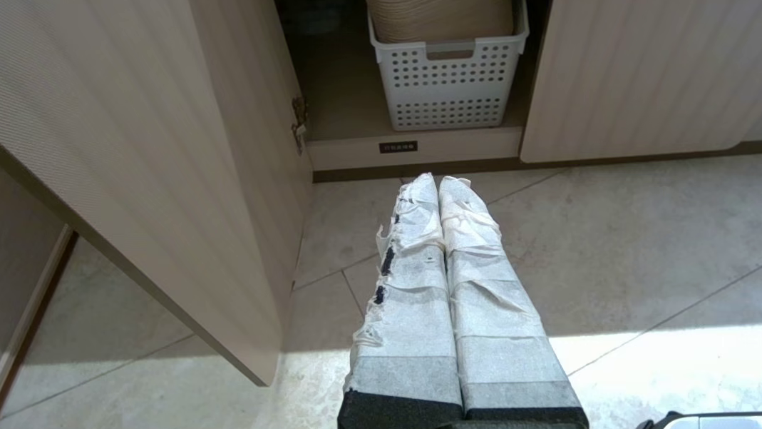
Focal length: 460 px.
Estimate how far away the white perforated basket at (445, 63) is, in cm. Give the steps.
Physical size: about 24.0 cm
Edge pixels: (383, 80), (525, 43)
Size in pixels = sqrt((525 - 383)^2 + (80 - 43)^2) = 147 px
Distance = focal length * physical size / size in pixels = 460 * 24.0 / 147 = 75.1 cm
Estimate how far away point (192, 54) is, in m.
0.46
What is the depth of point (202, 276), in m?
0.48
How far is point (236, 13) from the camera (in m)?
0.55
